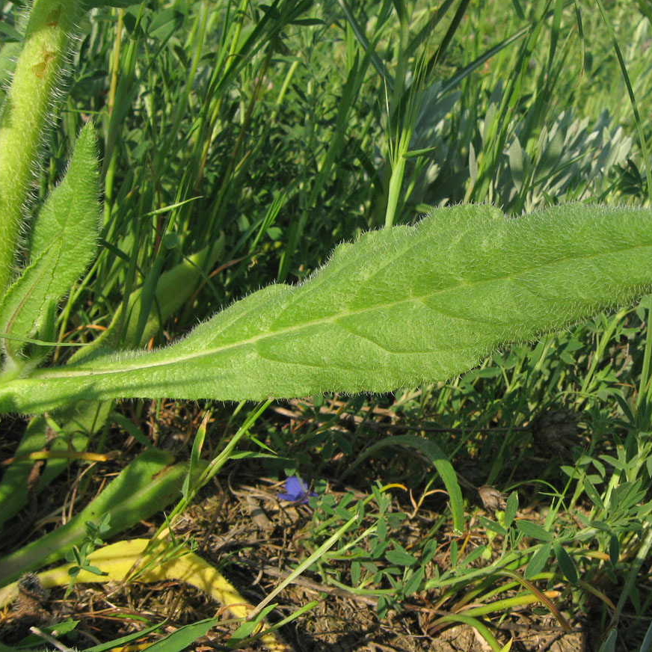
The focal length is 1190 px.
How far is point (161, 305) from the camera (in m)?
0.37
